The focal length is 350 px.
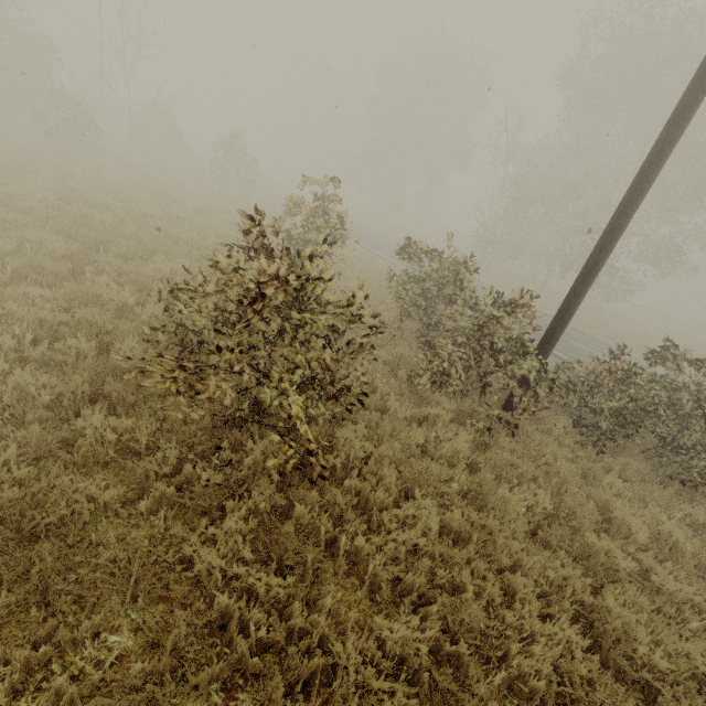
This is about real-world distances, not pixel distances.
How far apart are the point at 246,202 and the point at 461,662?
20.5m

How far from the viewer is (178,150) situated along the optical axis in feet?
84.5

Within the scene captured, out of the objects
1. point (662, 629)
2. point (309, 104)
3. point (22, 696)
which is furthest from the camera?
point (309, 104)

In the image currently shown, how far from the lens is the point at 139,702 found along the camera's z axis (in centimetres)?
242

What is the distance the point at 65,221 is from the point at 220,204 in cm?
792

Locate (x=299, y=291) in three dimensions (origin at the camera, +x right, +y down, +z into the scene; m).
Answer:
(-0.56, -0.64, 3.70)

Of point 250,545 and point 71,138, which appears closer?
point 250,545

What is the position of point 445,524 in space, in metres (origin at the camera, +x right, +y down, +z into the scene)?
(1.19, 2.22, 4.57)

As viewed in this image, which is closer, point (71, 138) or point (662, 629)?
point (662, 629)

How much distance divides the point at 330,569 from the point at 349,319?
2.55 meters

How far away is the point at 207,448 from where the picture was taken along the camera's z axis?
4.71m

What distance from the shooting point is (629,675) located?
3.67 m

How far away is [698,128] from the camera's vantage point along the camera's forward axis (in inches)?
706

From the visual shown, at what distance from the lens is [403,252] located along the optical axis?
838cm

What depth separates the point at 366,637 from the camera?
121 inches

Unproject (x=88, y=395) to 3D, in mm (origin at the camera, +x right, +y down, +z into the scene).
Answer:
(-3456, 556, 4617)

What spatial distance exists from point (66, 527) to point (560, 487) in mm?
6595

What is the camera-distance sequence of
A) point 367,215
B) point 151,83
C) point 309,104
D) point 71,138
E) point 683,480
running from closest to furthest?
point 683,480 → point 71,138 → point 367,215 → point 309,104 → point 151,83

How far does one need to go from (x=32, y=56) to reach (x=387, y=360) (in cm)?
2379

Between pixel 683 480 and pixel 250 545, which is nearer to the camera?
pixel 250 545

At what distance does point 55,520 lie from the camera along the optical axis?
3148 millimetres

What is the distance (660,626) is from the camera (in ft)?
12.8

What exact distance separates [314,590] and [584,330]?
64.8 feet
